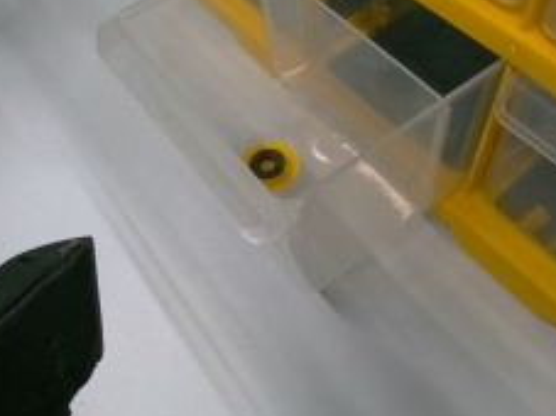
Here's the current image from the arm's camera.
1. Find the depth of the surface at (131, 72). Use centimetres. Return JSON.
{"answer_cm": 20.4}
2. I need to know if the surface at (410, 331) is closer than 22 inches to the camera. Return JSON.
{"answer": true}
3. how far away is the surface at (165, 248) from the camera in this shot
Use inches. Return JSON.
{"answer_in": 10.9}
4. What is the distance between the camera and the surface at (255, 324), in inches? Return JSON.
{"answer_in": 9.8}
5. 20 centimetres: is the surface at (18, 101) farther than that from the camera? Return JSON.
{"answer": true}
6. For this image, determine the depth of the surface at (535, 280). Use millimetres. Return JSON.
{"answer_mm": 222}
